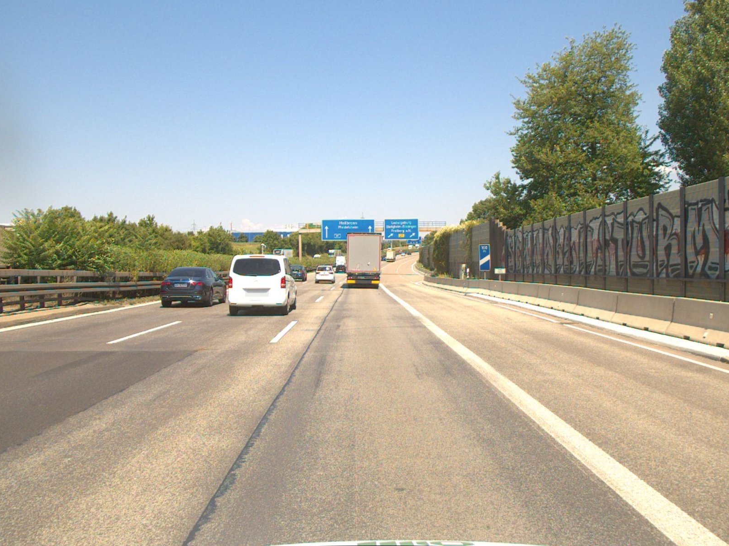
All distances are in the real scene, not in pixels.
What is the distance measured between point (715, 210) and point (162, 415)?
13.8 m

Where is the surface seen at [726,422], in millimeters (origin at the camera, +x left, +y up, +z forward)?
(-3761, -1474, 7578)

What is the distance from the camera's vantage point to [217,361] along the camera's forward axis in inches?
475

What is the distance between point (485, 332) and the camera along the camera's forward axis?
1759cm

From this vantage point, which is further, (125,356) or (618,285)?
(618,285)

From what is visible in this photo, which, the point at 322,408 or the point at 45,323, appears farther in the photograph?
the point at 45,323

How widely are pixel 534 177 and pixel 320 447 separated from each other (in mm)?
38907

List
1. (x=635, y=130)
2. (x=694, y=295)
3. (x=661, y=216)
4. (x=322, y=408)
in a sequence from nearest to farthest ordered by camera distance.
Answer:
(x=322, y=408) < (x=694, y=295) < (x=661, y=216) < (x=635, y=130)

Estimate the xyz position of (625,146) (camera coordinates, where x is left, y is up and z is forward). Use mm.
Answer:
(-14673, 6804, 41088)

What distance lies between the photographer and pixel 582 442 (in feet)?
22.0

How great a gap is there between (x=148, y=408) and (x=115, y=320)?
14.4 m

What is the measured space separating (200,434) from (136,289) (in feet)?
84.1

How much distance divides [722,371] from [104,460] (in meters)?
9.19

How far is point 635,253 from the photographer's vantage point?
21.6 metres

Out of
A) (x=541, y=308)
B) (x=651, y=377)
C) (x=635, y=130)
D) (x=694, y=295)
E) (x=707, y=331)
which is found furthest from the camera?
(x=635, y=130)

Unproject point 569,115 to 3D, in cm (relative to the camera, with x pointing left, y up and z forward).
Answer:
(-1211, 886, 4322)

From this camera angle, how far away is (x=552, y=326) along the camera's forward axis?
63.8 ft

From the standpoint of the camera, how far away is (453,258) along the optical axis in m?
66.9

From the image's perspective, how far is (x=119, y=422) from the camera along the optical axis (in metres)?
7.46

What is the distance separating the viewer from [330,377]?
10305 millimetres

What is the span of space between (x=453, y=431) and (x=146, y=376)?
531 centimetres

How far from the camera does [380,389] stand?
9343 millimetres
